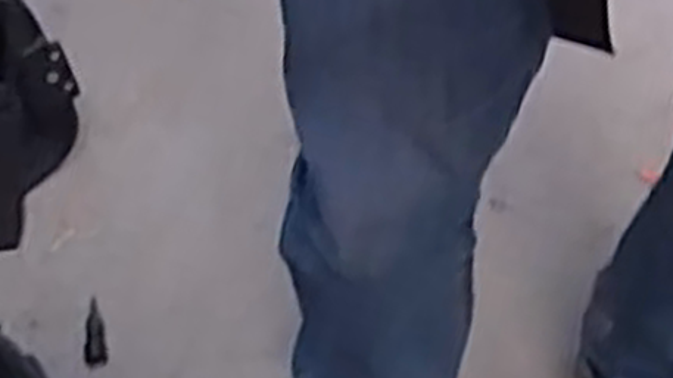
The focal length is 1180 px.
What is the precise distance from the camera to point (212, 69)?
1328 mm

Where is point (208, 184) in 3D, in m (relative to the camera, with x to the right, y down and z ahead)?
(-0.137, -0.004, 1.272)

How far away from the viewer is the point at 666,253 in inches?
33.02

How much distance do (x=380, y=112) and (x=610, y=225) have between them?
0.644 metres

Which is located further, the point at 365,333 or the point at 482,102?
the point at 365,333

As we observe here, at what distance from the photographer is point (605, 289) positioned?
0.956m

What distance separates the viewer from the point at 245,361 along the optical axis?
3.769 ft

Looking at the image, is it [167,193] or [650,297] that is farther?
[167,193]

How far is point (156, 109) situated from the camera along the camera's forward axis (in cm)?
131.1

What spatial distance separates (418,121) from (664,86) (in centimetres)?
67.0

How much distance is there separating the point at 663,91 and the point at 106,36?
1.997 feet

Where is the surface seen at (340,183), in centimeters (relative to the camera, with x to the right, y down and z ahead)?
(0.3, -0.3, 65.8)

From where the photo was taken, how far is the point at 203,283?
1.218m

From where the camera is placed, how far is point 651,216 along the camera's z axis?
0.855 m

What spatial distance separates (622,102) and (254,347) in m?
0.459

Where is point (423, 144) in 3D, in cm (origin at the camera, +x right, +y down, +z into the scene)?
(4.8, -2.4, 64.3)

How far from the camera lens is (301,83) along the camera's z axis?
648mm

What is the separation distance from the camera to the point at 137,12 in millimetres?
1342

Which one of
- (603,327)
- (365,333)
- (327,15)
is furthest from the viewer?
(603,327)

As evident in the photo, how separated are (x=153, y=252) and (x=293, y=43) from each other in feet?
2.100

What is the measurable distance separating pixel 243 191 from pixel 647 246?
0.512m

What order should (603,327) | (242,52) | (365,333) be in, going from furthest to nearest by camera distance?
(242,52), (603,327), (365,333)

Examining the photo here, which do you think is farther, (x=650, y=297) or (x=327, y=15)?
(x=650, y=297)
